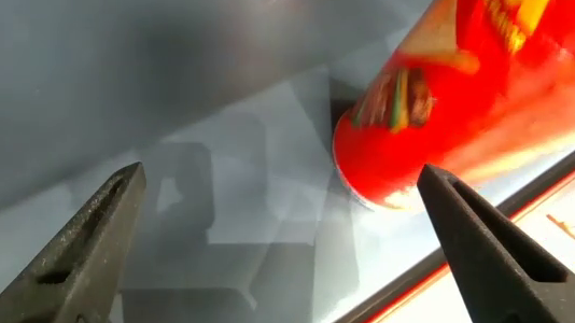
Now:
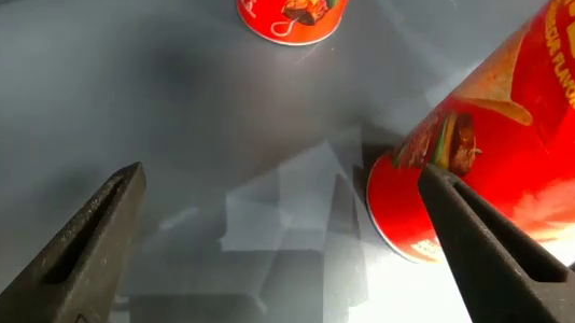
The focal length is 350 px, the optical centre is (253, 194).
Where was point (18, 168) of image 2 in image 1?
out of view
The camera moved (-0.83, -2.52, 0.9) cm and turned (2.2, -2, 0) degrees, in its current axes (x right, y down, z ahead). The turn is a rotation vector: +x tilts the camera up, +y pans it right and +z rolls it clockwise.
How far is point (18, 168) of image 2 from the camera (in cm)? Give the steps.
Same point in image 1: out of view, so can't triangulate
Estimated depth ≈ 17.1 cm
